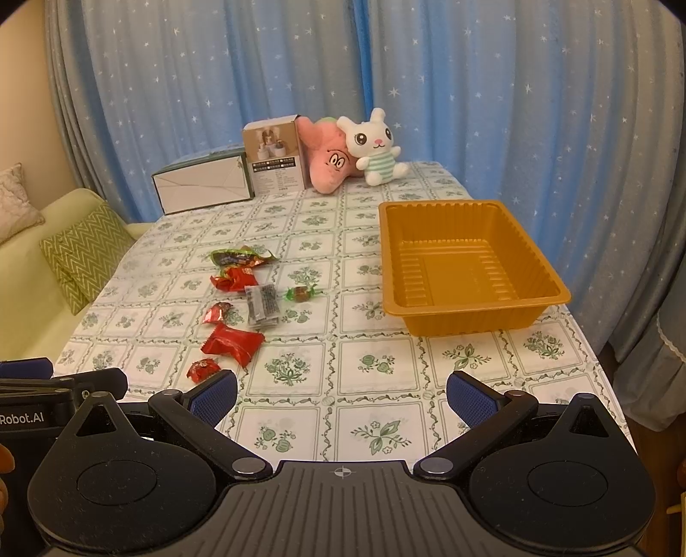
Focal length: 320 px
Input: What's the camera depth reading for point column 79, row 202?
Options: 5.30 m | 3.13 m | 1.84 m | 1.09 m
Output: 1.09 m
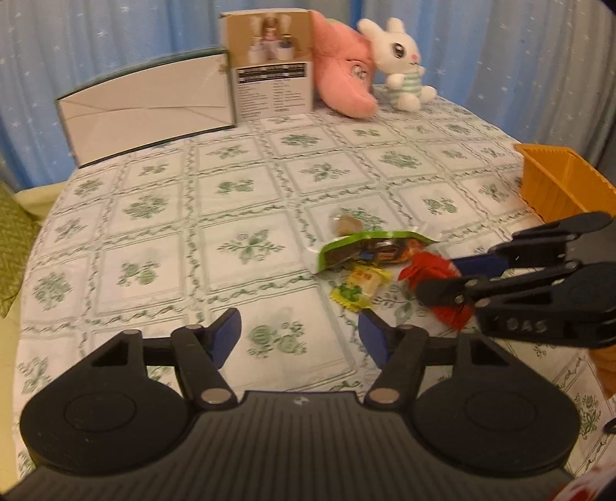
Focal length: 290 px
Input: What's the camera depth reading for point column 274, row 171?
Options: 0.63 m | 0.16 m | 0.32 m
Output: 0.32 m
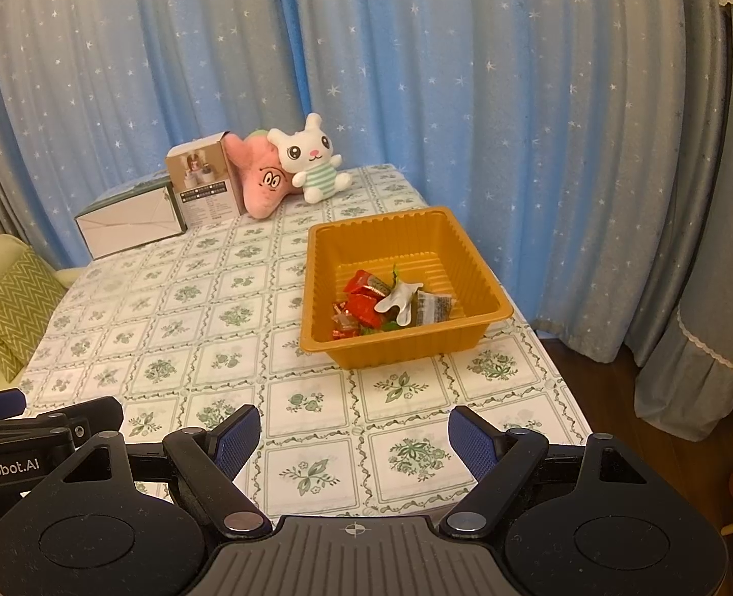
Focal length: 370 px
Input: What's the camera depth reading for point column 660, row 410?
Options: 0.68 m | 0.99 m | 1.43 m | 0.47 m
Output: 0.99 m
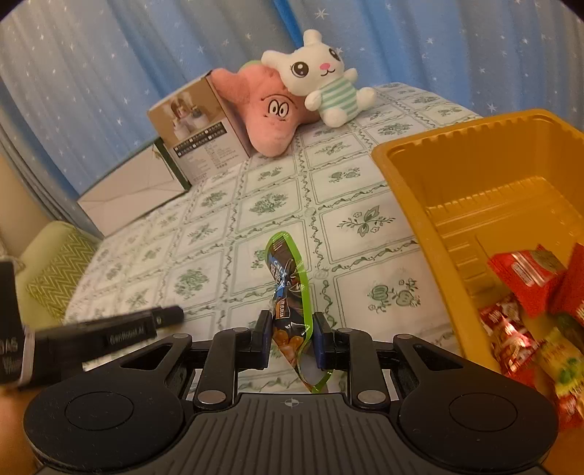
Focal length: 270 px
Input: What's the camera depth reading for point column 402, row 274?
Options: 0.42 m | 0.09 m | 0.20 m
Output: 0.20 m
